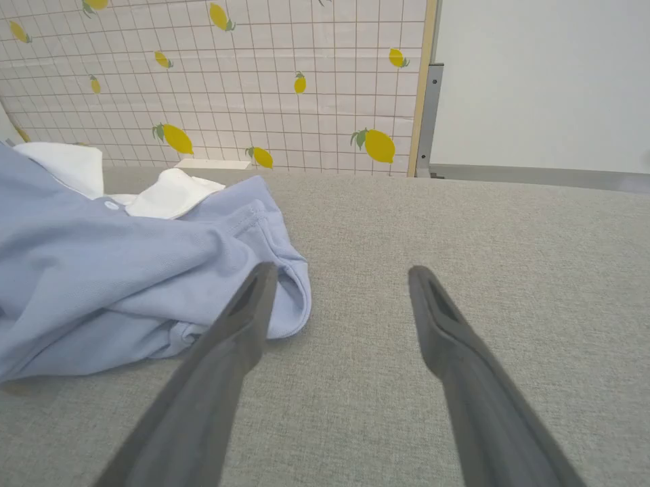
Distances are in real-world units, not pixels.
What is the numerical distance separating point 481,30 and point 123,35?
2.960 ft

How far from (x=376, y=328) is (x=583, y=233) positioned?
23.6 centimetres

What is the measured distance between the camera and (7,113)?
103.0 centimetres

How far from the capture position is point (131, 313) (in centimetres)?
20.1

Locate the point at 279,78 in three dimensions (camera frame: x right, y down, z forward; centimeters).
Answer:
(-11.0, -41.1, 82.4)

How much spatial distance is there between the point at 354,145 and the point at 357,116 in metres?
0.078

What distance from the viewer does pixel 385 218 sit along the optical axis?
33.4 cm

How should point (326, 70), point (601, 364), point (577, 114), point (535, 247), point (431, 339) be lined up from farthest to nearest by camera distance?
point (577, 114) > point (326, 70) > point (535, 247) > point (601, 364) > point (431, 339)

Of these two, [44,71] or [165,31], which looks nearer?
[165,31]

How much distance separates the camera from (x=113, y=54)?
85.9cm

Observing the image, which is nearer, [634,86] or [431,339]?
[431,339]

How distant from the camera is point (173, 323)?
0.208 metres

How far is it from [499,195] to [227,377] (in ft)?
1.272

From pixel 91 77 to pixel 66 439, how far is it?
1047mm

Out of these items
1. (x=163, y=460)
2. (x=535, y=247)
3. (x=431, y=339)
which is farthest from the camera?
(x=535, y=247)

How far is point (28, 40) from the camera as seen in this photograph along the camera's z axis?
868mm

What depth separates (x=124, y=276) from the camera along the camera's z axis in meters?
0.195

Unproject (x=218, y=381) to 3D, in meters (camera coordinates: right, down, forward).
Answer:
(-0.022, 0.029, 0.071)

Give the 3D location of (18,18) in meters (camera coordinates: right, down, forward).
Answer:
(-0.805, -0.593, 0.837)

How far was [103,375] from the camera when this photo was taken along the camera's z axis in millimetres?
211

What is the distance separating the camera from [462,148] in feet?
3.321

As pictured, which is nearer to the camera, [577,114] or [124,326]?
[124,326]

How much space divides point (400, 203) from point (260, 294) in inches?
11.42
